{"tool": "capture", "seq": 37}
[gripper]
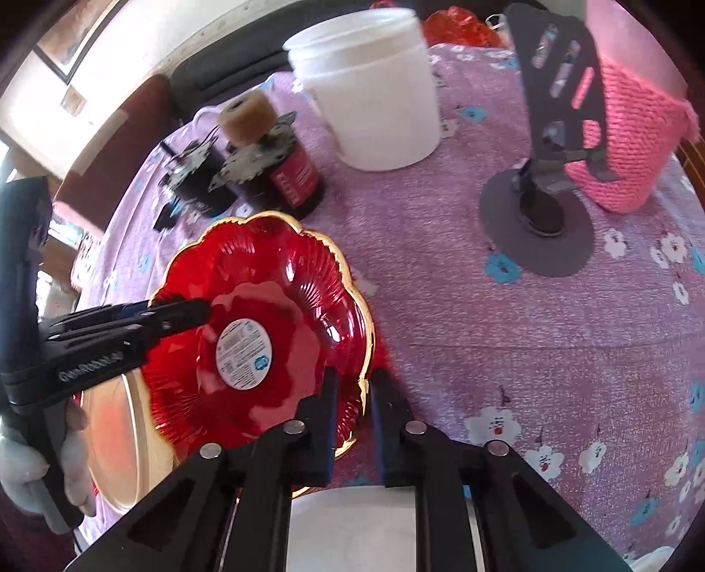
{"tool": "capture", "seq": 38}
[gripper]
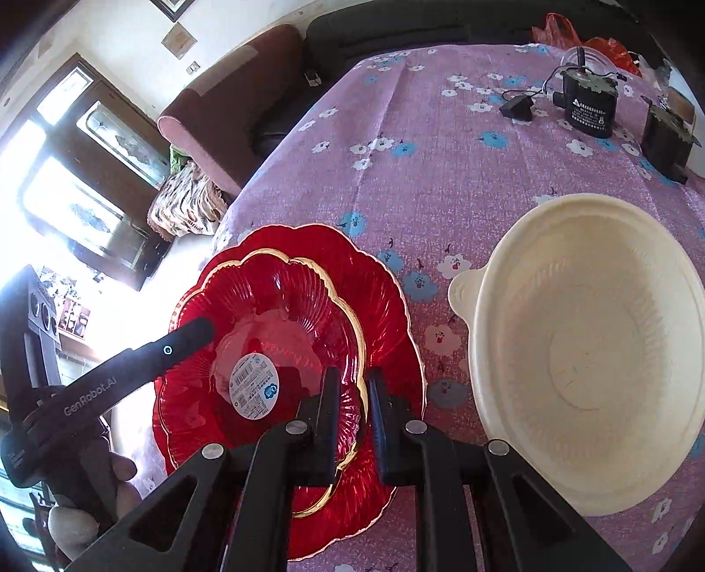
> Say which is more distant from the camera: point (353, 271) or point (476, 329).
Point (353, 271)
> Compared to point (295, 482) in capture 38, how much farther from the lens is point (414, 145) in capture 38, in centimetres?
15.2cm
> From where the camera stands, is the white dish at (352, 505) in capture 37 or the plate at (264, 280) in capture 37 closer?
The white dish
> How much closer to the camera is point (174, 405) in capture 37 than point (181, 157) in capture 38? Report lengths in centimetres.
168.4cm
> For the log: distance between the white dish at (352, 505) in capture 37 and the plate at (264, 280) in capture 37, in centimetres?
13.4cm
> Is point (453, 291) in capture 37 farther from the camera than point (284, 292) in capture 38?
No
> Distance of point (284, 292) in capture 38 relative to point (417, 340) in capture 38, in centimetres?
8.3cm
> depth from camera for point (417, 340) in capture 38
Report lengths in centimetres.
14.9cm
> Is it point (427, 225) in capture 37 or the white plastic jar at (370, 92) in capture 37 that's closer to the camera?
The white plastic jar at (370, 92) in capture 37
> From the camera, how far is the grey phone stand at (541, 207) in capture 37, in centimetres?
12.8cm
